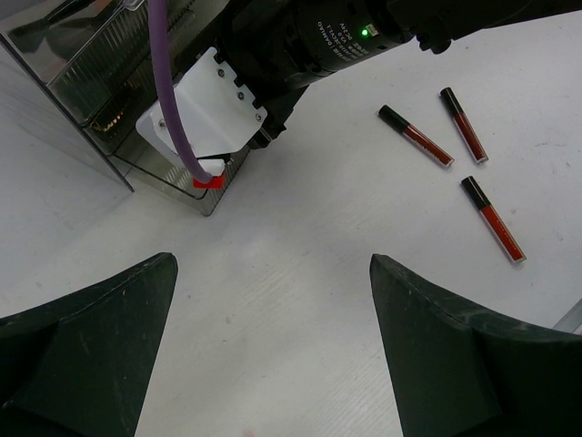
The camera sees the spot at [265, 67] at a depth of 241 mm.
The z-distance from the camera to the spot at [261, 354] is 336 mm.
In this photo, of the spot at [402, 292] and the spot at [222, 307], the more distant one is the spot at [222, 307].
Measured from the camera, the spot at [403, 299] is 109 mm away.
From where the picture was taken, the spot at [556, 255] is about 378 mm away.
